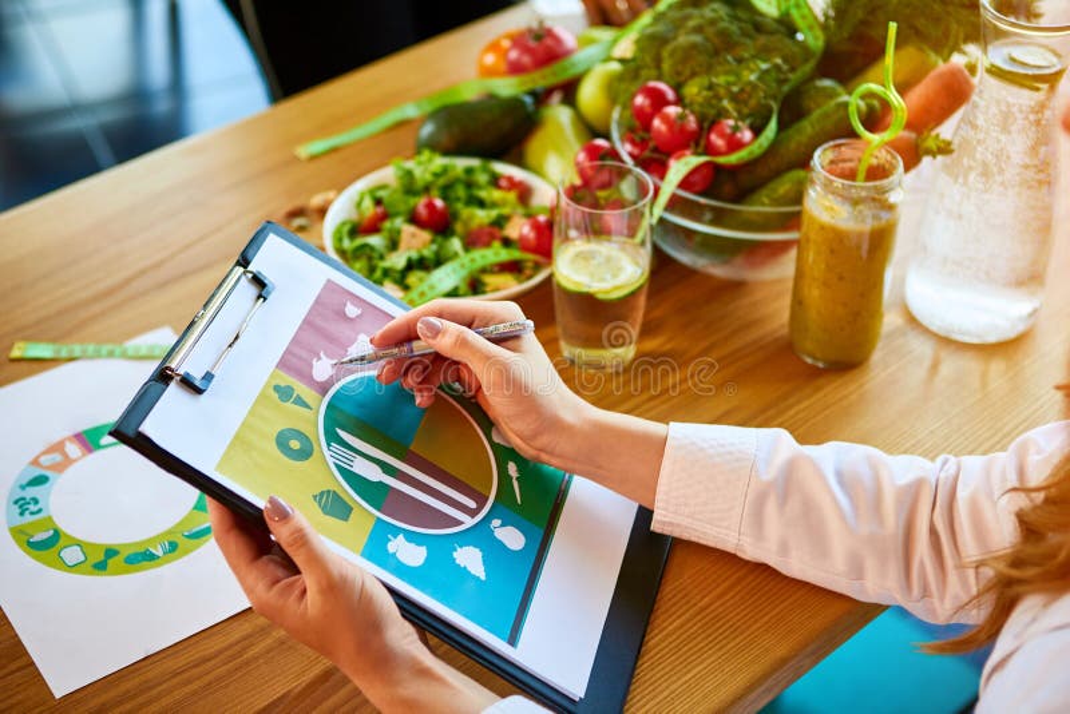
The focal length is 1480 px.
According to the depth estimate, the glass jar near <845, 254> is 961 mm from the camera.
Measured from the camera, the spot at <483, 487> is 895 mm away.
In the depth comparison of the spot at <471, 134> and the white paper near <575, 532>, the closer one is the white paper near <575, 532>.
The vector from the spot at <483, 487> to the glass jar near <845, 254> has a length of 282 mm.
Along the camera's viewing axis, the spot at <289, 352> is 893 mm out.
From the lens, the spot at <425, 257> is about 1084 mm away.
